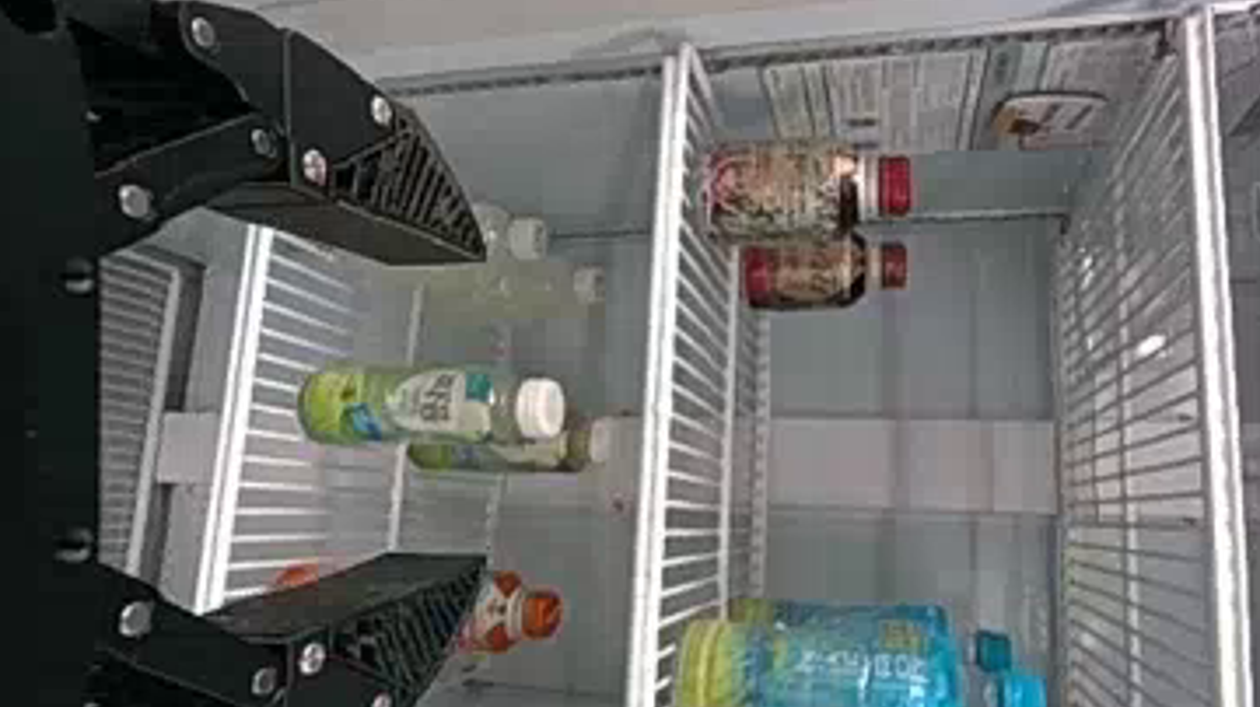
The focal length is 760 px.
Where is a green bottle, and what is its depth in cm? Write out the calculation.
Pixel: (463, 404)
Edges: (299, 404), (561, 404)
Apparent size = 561 - 299 = 262 px
Real size ~ 18.4 cm
Depth = focal length * real size / apparent size = 760 * 18.4 / 262 = 53.4 cm
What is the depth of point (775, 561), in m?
0.745
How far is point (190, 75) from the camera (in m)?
0.103
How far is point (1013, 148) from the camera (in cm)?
58.2
